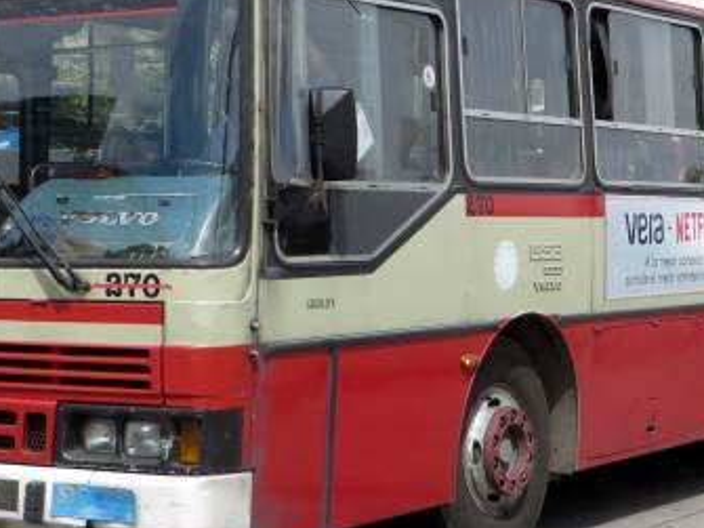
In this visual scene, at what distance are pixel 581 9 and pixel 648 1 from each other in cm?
90

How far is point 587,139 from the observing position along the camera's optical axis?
9848 mm

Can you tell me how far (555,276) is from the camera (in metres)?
9.46

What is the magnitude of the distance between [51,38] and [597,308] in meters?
3.71

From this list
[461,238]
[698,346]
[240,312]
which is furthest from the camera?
[698,346]

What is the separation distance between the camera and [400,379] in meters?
8.15

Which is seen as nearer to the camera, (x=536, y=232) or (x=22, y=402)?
(x=22, y=402)

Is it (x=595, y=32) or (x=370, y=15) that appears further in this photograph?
(x=595, y=32)

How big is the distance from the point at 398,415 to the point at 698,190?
146 inches

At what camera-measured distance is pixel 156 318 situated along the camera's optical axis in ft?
23.2

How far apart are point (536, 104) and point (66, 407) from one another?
11.1 ft

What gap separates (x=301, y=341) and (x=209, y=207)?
29.0 inches

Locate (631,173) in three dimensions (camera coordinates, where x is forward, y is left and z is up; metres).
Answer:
(10.29, -1.62, 0.52)

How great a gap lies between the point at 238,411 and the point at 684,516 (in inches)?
173

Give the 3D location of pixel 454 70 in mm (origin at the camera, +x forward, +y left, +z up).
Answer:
(8720, -507, 951)

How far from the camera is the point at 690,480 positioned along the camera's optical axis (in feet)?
40.1

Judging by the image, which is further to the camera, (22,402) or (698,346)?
(698,346)

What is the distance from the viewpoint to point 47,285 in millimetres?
7283

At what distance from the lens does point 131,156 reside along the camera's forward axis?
286 inches

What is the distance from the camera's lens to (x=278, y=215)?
7297 mm

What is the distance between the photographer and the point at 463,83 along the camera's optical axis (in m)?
8.78

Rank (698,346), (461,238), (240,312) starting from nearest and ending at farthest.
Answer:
(240,312) → (461,238) → (698,346)

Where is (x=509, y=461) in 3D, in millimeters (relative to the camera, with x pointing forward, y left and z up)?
(9063, -799, -999)
